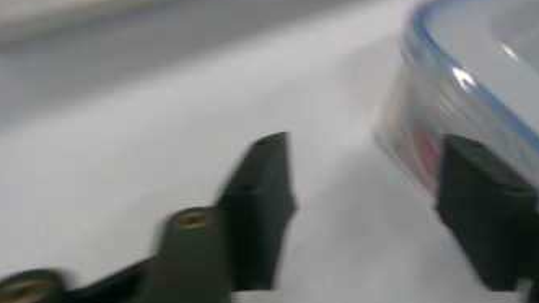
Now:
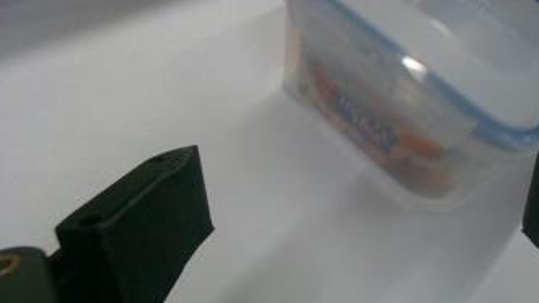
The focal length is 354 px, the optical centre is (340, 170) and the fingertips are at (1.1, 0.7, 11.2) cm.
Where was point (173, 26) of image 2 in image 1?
[260, 63]
